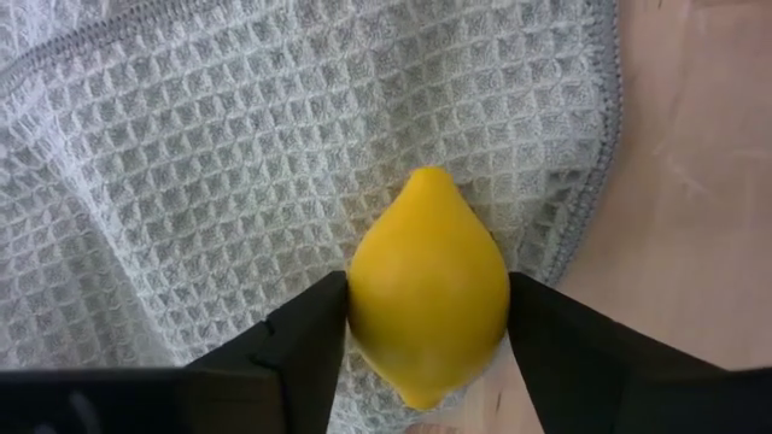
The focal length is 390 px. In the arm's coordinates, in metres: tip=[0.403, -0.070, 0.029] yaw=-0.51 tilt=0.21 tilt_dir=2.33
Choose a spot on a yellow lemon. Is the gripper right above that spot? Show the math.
Yellow lemon: at (428, 295)
Where the gripper would land: (425, 288)
Offset right in the image ≈ 0.004 m
Offset up in the image ≈ 0.008 m
Image right, in the arm's axes = (cos(yaw), sin(yaw)) = (cos(-0.51), sin(-0.51)) = (0.873, -0.488)
Image up, in the arm's axes = (-sin(yaw), cos(yaw)) = (0.488, 0.873)
Move = offset right × image right + offset up × image up = 0.004 × (0.873, -0.488) + 0.008 × (0.488, 0.873) = (0.007, 0.005) m
Goal = tip + move = (0.403, -0.070) + (0.007, 0.005) = (0.410, -0.065) m
Length of the move = √(0.007² + 0.005²) = 0.009 m
Lined up (within 0.02 m)? 0.009 < 0.02, so yes
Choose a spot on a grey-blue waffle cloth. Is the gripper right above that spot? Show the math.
Grey-blue waffle cloth: at (243, 181)
Where the gripper would land: (425, 288)
Offset right in the image ≈ -0.058 m
Offset up in the image ≈ 0.027 m
Image right, in the arm's axes = (cos(yaw), sin(yaw)) = (cos(-0.51), sin(-0.51)) = (0.873, -0.488)
Image up, in the arm's axes = (-sin(yaw), cos(yaw)) = (0.488, 0.873)
Move = offset right × image right + offset up × image up = -0.058 × (0.873, -0.488) + 0.027 × (0.488, 0.873) = (-0.037, 0.052) m
Goal = tip + move = (0.403, -0.070) + (-0.037, 0.052) = (0.366, -0.018) m
Length of the move = √((-0.037)² + 0.052²) = 0.064 m
Lined up (within 0.02 m)? 0.064 ≥ 0.02, so no
